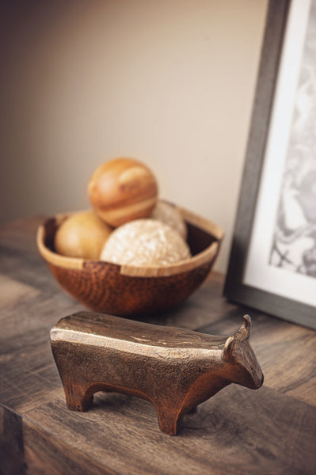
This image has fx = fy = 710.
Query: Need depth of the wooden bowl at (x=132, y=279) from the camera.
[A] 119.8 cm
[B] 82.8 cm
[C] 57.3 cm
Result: B
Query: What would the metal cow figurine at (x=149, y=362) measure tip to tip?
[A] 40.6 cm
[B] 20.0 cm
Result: B
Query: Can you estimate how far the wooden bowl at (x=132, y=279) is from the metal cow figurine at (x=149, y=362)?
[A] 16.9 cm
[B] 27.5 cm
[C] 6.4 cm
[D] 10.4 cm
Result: A
